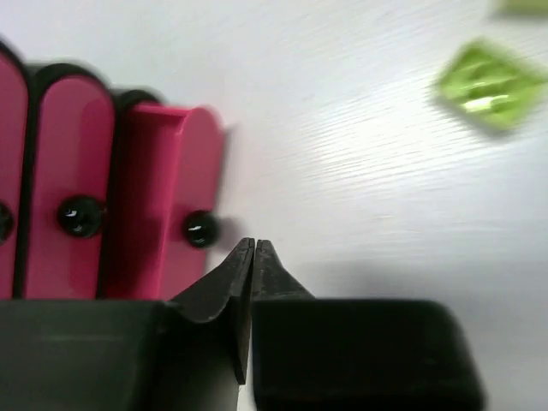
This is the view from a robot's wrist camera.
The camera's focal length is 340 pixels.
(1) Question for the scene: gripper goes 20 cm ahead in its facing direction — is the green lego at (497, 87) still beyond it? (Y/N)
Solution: N.
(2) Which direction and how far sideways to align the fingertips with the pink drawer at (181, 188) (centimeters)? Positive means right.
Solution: -5.8
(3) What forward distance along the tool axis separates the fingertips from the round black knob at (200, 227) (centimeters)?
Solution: 6.4
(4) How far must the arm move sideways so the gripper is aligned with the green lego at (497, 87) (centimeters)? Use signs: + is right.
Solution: 13.5
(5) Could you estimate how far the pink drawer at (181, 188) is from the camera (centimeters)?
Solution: 24.7
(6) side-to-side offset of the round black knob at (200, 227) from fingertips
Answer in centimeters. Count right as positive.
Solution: -4.4
